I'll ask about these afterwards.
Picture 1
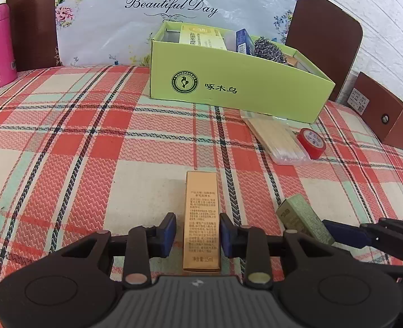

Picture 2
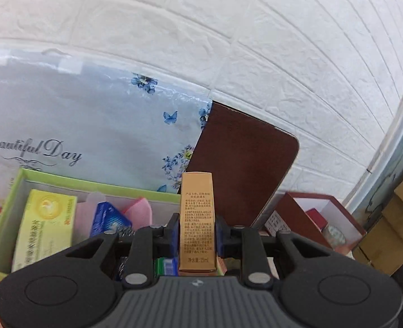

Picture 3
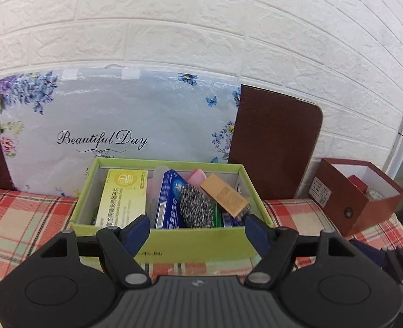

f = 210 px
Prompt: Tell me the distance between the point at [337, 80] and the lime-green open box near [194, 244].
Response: 46 cm.

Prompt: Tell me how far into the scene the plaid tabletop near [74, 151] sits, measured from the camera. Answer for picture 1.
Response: 19 cm.

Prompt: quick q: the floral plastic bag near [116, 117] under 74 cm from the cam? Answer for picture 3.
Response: Yes.

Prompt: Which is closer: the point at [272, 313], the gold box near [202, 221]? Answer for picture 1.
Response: The point at [272, 313].

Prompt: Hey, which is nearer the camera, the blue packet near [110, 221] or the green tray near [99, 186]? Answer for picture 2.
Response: The blue packet.

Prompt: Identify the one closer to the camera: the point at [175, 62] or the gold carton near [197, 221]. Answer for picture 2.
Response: The gold carton near [197, 221].

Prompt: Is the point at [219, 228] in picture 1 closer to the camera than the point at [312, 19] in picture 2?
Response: Yes.

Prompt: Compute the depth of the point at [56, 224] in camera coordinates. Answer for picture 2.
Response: 19 cm.

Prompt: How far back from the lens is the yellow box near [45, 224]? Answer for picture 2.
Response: 18 cm.

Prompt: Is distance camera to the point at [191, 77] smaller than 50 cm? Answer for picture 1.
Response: Yes.

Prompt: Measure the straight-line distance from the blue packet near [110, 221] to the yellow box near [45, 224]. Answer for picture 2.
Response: 8 cm.

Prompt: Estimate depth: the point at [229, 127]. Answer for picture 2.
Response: 30 cm.

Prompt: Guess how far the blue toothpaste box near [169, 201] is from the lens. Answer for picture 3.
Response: 29 cm.

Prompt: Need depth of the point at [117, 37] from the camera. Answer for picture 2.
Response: 20 cm.

